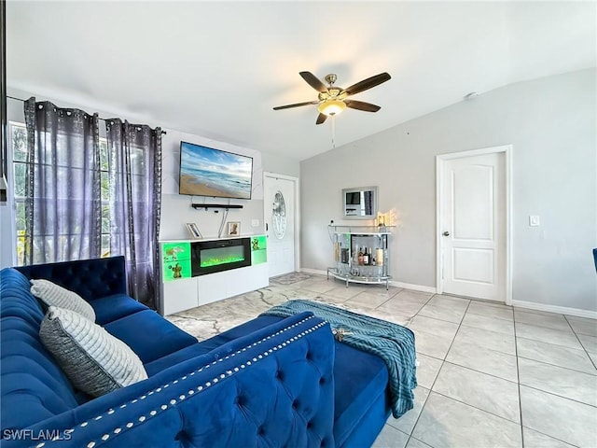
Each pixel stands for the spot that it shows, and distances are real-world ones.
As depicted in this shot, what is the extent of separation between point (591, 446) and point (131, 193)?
4.37 m

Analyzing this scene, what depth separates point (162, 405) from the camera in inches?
20.1

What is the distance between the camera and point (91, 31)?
200 centimetres

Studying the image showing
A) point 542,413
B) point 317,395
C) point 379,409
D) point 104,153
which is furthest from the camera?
point 104,153

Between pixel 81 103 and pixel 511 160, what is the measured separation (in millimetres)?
5415

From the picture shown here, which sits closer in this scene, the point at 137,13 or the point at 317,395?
the point at 317,395

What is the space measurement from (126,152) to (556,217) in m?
5.45

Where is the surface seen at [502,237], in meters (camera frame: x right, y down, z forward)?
(2.91, 0.19, 3.66)

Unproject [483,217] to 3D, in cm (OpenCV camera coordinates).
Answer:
(274, -9, 380)

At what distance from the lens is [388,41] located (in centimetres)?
250

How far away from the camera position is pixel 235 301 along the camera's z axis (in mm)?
3857

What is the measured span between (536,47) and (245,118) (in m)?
3.47

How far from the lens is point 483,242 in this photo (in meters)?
3.81

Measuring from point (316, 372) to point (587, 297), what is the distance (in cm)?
414

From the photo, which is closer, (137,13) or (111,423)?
(111,423)

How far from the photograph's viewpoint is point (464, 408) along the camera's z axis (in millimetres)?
1699

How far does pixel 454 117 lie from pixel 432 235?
6.07 ft

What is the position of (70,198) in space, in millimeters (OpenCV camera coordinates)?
(-2433, -274, 2740)

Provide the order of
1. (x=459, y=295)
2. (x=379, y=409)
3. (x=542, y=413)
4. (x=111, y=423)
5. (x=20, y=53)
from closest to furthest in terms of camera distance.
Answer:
(x=111, y=423) → (x=379, y=409) → (x=542, y=413) → (x=20, y=53) → (x=459, y=295)

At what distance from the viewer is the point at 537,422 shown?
1578mm

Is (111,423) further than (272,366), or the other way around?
(272,366)

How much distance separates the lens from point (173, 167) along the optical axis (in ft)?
12.2

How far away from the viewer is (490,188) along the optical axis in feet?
12.3
